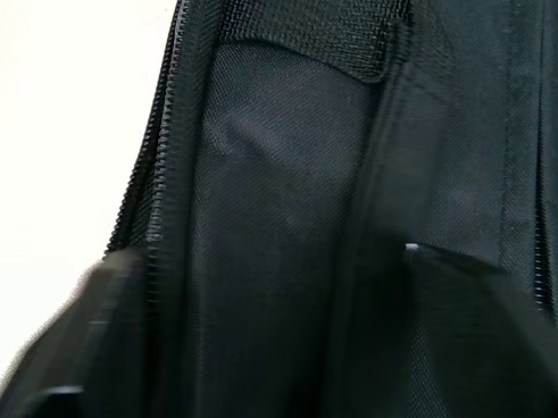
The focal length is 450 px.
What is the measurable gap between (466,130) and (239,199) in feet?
0.191

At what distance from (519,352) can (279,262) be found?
4.5 cm

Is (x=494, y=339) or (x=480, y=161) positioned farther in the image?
(x=480, y=161)

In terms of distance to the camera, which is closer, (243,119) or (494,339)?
(494,339)

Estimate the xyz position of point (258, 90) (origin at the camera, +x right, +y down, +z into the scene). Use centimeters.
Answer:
(-0.5, -2.6, 9.8)

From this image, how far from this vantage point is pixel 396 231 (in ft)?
0.321

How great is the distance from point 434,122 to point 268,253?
50 millimetres

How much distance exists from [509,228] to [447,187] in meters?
0.019

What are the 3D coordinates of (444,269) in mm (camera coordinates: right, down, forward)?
(29, 11, 81)

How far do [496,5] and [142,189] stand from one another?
101 mm

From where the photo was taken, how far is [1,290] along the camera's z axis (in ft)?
0.309

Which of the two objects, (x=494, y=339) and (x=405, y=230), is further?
(x=405, y=230)

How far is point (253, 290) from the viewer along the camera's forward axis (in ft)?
0.294

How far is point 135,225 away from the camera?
0.083 meters

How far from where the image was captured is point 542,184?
0.110 meters

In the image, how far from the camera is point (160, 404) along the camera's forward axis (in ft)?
0.257

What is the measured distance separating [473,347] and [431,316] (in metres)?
0.010

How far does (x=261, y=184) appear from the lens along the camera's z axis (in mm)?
93

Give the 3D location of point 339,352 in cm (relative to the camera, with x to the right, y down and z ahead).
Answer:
(1.2, 2.9, 9.0)

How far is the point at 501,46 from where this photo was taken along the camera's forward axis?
0.118 meters

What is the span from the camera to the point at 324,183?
0.318ft
